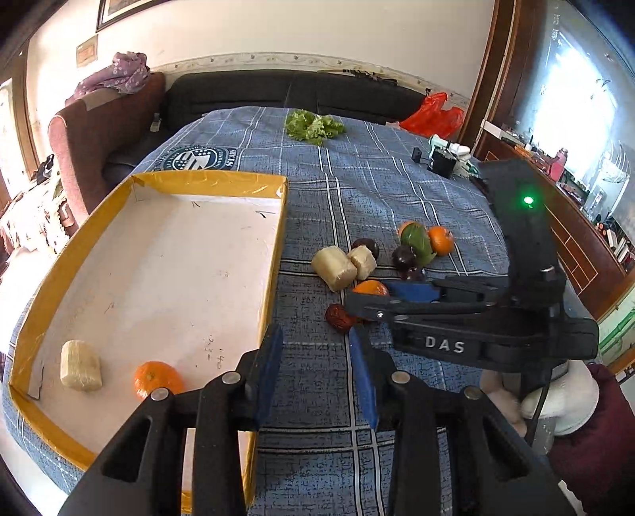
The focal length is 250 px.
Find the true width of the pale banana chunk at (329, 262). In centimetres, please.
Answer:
4.0 centimetres
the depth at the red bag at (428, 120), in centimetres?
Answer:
99.5 centimetres
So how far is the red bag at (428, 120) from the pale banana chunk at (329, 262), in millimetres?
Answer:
1223 millimetres
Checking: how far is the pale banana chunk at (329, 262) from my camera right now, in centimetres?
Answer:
21.2 centimetres
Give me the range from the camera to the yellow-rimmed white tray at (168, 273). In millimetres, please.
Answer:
203 millimetres
